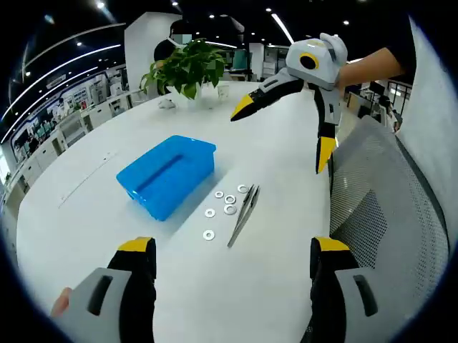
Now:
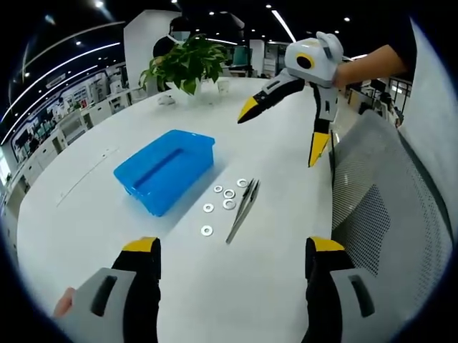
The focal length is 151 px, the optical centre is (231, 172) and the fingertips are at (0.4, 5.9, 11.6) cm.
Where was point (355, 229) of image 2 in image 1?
[352, 233]
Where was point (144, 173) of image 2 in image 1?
[146, 178]
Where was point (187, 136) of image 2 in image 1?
[188, 141]
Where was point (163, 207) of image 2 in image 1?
[165, 212]
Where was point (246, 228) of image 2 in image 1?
[248, 233]
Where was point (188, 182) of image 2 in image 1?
[189, 188]
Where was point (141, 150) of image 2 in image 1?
[143, 155]
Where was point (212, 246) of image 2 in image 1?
[214, 249]
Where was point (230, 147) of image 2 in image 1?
[231, 153]
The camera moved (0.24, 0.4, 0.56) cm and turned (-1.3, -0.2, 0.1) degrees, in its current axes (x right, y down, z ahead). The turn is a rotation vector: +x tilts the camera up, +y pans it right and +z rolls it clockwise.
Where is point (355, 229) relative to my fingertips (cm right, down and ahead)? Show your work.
Same point in image 1: (352, 233)
Lens distortion: too large to triangulate
Depth by eye ≈ 16.5 cm
Right of the camera ≈ 19.4 cm
Down from the camera ≈ 8.9 cm
Offset = (right, down, depth) - fingertips = (19.4, 8.9, 16.5) - (0.4, 5.9, 11.6) = (19.0, 3.0, 4.9) cm
Is that point where the fingertips would close? no
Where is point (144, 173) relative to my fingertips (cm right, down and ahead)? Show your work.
Same point in image 1: (146, 178)
Lens distortion: too large to triangulate
Depth by eye ≈ 27.3 cm
Right of the camera ≈ -17.8 cm
Down from the camera ≈ 0.2 cm
Offset = (right, down, depth) - fingertips = (-17.8, 0.2, 27.3) - (0.4, 5.9, 11.6) = (-18.2, -5.7, 15.7) cm
Is that point where the fingertips would close? no
